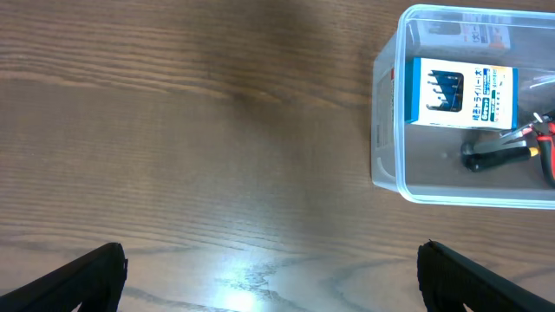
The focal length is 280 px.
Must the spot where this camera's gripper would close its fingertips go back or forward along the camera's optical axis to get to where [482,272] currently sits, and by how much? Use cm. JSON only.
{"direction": "back", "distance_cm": 2.7}

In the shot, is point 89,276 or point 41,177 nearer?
point 89,276

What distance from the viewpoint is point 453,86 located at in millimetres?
335

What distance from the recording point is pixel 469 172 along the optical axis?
0.355 m

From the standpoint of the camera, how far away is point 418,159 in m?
0.353

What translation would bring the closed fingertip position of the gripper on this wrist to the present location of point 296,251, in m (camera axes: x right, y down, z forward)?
(0.021, 0.080, 0.240)

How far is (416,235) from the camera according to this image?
1.134 ft

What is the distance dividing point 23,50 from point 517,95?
594mm

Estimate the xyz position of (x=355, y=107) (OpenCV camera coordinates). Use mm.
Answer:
(95, -62, 352)

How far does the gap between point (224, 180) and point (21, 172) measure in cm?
23.4

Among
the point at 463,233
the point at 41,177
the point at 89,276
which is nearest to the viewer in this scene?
the point at 89,276

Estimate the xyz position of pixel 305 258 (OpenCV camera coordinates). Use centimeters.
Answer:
(3.1, 12.2, 33.6)

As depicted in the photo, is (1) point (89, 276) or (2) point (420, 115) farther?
(2) point (420, 115)

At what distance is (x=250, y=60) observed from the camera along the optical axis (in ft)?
1.144

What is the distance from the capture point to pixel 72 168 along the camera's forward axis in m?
0.327

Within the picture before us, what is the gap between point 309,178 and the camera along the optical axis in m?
0.343

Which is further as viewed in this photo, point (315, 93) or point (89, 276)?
point (315, 93)

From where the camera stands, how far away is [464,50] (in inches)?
13.81

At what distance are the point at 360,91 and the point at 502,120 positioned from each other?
6.73 inches

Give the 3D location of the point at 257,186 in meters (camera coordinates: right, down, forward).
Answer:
(-0.027, 0.036, 0.338)

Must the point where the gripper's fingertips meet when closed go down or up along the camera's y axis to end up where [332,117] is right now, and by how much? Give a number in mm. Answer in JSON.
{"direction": "up", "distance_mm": 82}

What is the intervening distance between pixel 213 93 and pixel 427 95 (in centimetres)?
25.6

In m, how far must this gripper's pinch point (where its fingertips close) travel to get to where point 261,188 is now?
0.244

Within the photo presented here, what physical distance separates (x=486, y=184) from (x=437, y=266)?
13.80 inches

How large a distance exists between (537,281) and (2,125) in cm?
67.6

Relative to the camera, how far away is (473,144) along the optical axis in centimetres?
35.7

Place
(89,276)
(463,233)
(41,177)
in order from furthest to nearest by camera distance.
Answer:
(463,233), (41,177), (89,276)
